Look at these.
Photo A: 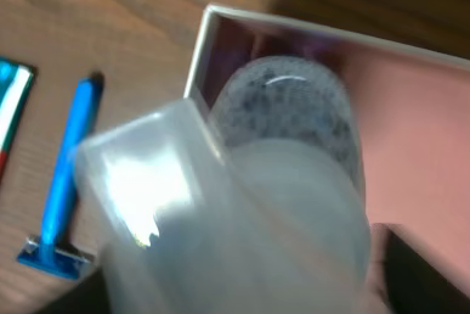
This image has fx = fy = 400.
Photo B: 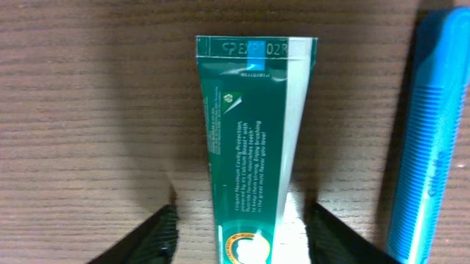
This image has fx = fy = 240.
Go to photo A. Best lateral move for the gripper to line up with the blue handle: left.
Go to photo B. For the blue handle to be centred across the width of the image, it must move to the left.
